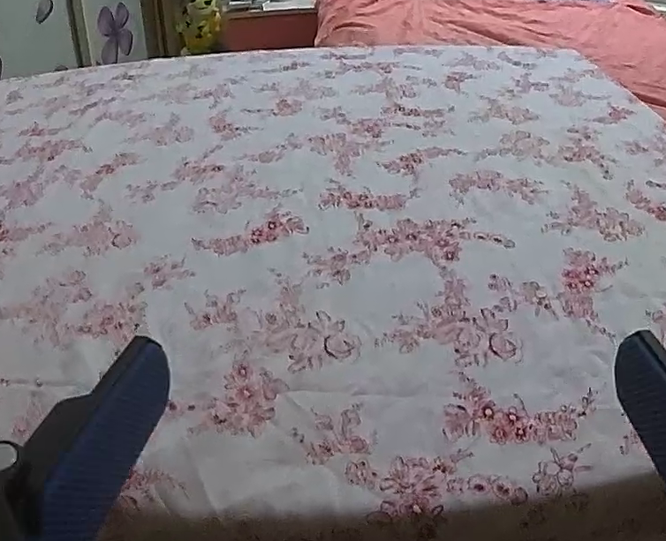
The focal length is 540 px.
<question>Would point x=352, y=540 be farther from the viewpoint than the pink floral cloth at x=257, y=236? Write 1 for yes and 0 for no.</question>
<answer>0</answer>
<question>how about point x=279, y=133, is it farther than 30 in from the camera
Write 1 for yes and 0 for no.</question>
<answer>0</answer>
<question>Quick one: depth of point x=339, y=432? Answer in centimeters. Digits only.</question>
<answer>21.1</answer>
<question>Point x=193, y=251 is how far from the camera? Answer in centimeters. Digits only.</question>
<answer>31.0</answer>
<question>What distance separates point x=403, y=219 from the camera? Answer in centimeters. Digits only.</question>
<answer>32.5</answer>
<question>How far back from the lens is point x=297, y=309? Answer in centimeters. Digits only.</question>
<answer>26.9</answer>
